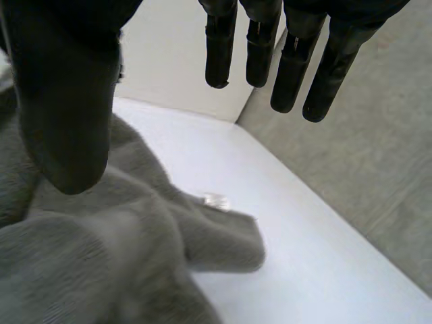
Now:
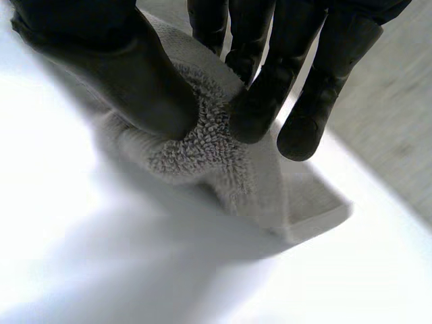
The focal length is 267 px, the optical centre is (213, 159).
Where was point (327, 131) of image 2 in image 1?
[389, 263]
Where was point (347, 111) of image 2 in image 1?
[409, 244]
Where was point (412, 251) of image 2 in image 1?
out of view
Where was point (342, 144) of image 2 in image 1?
[410, 280]
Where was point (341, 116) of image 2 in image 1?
[404, 248]
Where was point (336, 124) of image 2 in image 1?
[399, 256]
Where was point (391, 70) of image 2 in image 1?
out of view
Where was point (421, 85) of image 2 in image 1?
out of view
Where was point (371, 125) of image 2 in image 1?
out of view
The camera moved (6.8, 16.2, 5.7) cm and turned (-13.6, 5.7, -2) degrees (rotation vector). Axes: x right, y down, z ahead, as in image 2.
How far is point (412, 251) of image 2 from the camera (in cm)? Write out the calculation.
Same point in image 1: out of view, so can't triangulate
Depth by eye: about 41.3 cm
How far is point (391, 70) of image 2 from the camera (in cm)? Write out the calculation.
Same point in image 1: out of view, so can't triangulate
Depth by eye: about 53.0 cm
